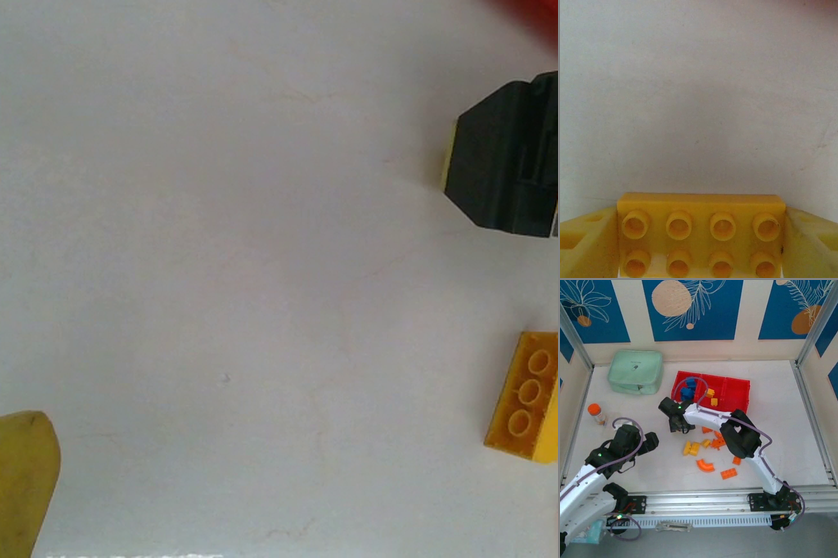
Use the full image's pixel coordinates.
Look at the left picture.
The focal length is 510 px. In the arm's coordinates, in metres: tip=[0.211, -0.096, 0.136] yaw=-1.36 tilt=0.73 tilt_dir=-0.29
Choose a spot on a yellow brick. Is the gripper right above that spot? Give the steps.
Yellow brick: pixel (544, 397)
Where the gripper would land: (191, 384)
Error right in the image: about 0.161 m
Error up in the image: about -0.012 m
Image right, in the arm's axes = (cos(yaw), sin(yaw)) = (cos(-1.36), sin(-1.36)) = (0.209, -0.978)
Image up, in the arm's axes = (-sin(yaw), cos(yaw)) = (0.978, 0.209)
Move = error right * image right + error up * image up = 0.161 * (0.209, -0.978) + (-0.012) * (0.978, 0.209) = (0.022, -0.160) m
New position = tip + move = (0.211, -0.096) + (0.022, -0.160) = (0.233, -0.256) m
Distance to move = sqrt(0.022^2 + (-0.160)^2) = 0.162 m
Lined up (within 0.02 m)? 0.162 >= 0.02, so no
